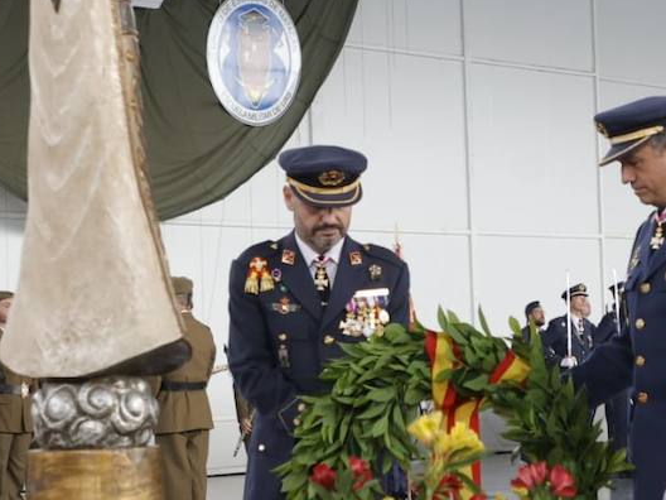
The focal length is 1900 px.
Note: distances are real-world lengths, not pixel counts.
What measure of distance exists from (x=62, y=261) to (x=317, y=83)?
14.8 meters

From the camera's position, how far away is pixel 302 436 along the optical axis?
15.1ft

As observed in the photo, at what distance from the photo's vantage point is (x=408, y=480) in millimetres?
4850

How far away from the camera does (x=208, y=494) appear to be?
53.8ft

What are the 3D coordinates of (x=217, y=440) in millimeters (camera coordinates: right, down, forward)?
(-1097, 1816, 18390)

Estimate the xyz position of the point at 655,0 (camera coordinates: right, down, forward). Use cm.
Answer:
(392, -303, 2287)

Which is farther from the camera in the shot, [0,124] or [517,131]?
[517,131]

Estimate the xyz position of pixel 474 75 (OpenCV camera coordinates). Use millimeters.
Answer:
(1549, -1910, 20703)

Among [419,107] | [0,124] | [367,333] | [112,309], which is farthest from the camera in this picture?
[419,107]

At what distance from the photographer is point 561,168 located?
71.2ft

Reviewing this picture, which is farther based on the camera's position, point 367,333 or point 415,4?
point 415,4

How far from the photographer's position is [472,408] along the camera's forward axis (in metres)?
4.44

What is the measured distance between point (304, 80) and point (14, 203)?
3.16m

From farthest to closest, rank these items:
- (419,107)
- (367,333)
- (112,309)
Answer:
1. (419,107)
2. (367,333)
3. (112,309)

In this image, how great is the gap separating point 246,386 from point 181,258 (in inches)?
494

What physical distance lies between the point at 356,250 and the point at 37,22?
1652 mm

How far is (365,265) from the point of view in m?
5.28

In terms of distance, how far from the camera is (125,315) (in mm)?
3701

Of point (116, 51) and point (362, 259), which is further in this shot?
point (362, 259)

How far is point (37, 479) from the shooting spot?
3786mm

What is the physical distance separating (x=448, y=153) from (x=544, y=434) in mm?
16148

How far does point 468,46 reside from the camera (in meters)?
20.6

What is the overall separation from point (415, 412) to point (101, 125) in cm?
118
